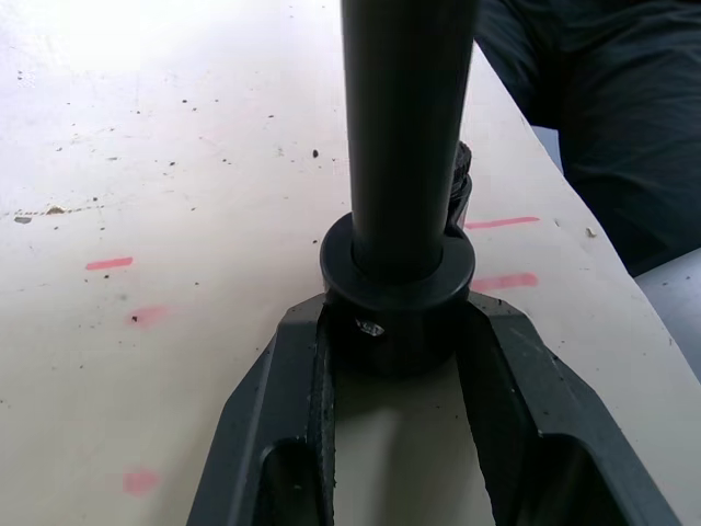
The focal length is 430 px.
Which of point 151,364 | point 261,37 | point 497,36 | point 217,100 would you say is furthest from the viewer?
point 497,36

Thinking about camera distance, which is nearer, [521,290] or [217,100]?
[521,290]

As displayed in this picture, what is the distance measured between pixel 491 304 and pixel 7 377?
0.376 ft

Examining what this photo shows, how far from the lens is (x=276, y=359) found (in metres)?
0.070

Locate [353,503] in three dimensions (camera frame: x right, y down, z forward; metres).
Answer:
(0.000, 0.049, 0.086)

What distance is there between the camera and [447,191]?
2.71 inches

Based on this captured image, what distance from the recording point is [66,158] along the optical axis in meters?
0.150

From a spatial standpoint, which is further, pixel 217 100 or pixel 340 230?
pixel 217 100

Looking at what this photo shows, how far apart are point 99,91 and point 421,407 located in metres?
0.175

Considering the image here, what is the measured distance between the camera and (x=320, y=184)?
5.70 inches

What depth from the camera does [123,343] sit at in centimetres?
10.7

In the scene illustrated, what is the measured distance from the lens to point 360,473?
89 mm

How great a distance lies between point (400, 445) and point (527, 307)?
0.053m

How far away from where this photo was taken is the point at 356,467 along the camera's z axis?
0.295ft

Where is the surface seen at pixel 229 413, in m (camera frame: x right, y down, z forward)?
(-0.018, 0.023, 0.065)

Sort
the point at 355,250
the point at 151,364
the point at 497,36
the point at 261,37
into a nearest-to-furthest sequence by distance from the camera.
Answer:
the point at 355,250, the point at 151,364, the point at 261,37, the point at 497,36

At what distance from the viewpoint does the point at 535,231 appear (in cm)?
13.6

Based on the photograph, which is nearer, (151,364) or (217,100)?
(151,364)

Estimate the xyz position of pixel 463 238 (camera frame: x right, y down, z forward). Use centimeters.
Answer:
(2.2, -0.4, 8.6)

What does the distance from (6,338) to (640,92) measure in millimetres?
515

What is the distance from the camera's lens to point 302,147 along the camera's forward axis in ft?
0.514

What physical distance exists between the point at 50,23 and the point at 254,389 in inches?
9.12

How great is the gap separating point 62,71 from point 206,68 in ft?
0.199
